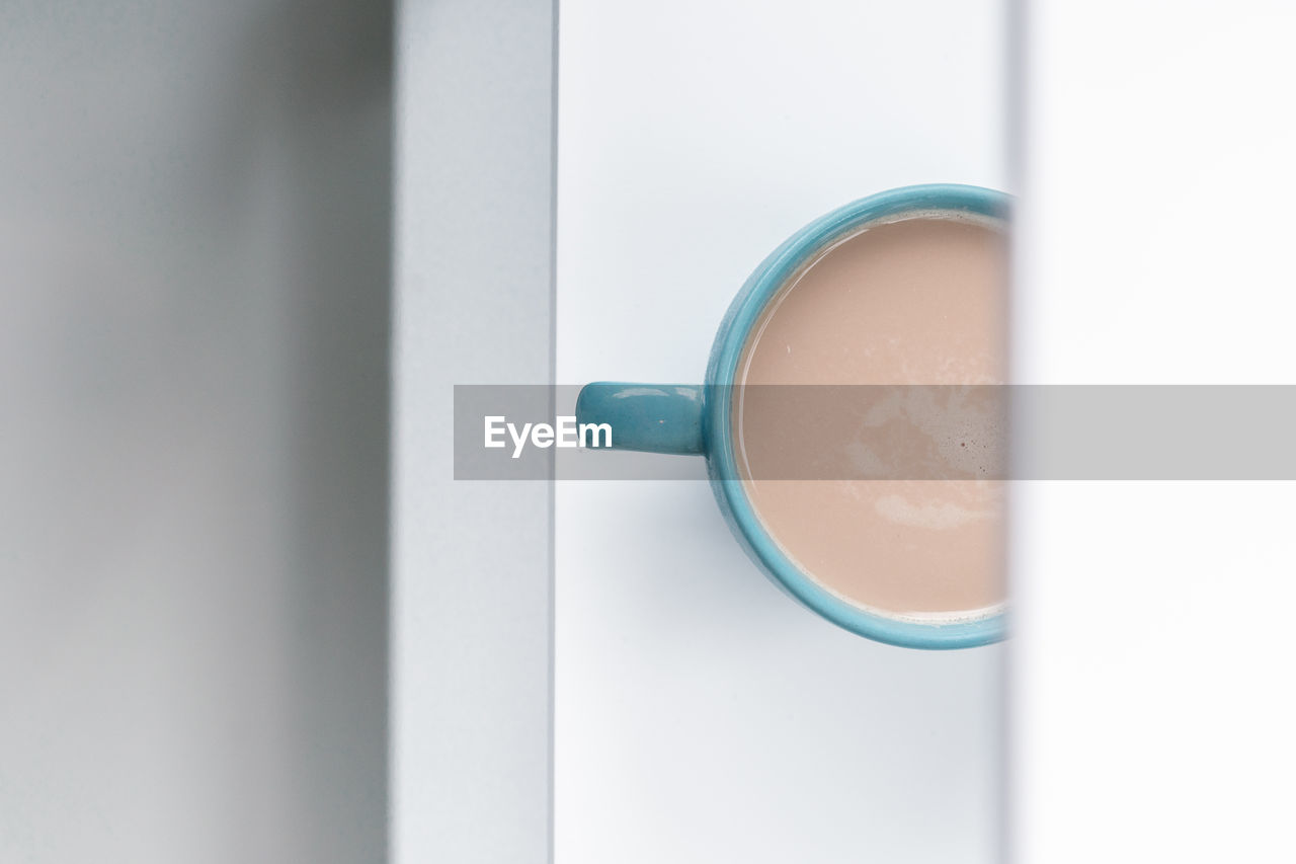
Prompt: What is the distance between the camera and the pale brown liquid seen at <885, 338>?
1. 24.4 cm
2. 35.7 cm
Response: 1

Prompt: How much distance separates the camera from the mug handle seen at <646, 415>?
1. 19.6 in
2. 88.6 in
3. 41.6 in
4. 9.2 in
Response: 4

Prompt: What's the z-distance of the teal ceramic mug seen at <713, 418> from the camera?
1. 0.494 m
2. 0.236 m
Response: 2

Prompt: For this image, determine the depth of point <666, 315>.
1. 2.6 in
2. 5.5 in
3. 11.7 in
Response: 3

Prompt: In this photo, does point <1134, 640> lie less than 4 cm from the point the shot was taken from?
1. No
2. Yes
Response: 1

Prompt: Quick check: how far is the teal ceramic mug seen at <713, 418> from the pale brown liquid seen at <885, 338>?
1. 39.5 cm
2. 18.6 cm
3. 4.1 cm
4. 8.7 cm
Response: 3

